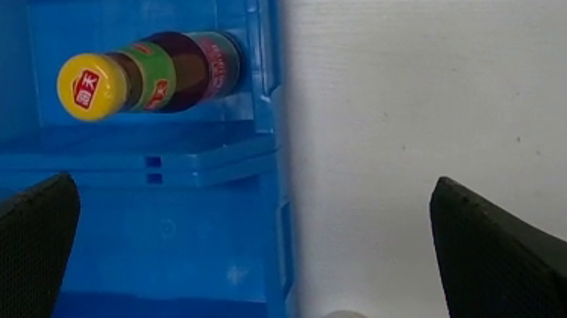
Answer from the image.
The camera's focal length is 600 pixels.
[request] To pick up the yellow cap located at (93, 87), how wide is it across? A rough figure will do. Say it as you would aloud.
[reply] thirty-four millimetres
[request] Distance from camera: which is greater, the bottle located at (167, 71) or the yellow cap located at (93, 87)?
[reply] the bottle
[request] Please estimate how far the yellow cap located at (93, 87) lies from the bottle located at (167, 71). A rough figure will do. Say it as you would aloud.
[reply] fifty-nine millimetres
